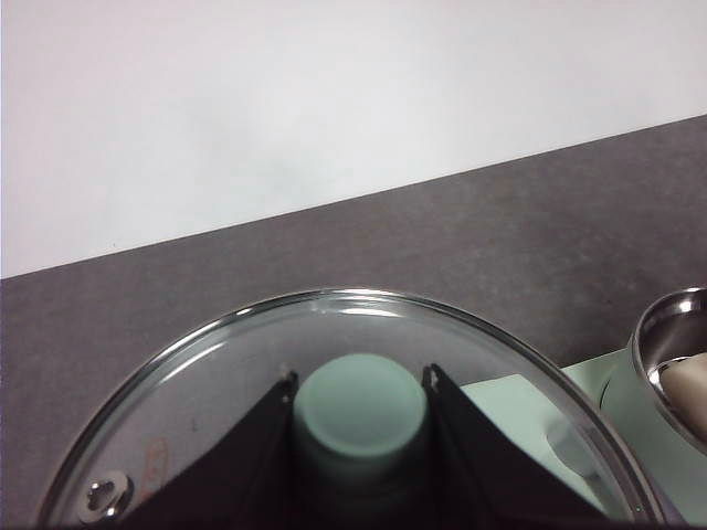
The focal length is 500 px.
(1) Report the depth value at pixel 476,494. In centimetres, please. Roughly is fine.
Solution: About 8 centimetres from the camera.
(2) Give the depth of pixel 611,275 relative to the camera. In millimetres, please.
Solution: Pixel 611,275 sits about 589 millimetres away.
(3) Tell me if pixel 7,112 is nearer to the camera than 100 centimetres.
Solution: yep
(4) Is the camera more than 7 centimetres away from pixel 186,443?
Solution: yep
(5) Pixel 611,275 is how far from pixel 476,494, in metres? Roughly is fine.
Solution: approx 0.58 metres
